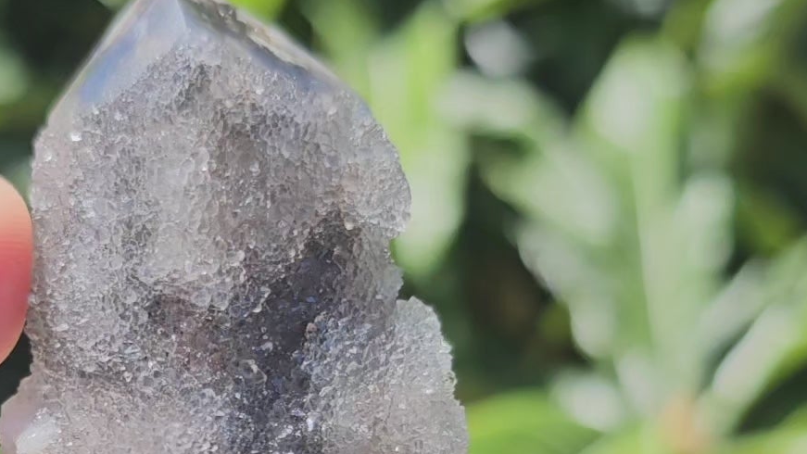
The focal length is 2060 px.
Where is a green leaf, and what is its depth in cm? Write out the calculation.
Position in the image: (625, 220)
Edge pixels: (611, 56), (652, 410)
Apparent size = √((652 - 611)² + (410 - 56)²) = 356 px
Physical size ≈ 12.0 cm
Distance from the camera = focal length × physical size / apparent size = 2060 × 12.0 / 356 = 69.4 cm
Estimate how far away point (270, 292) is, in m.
0.45
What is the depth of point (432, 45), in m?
0.69
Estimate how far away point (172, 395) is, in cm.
45.2
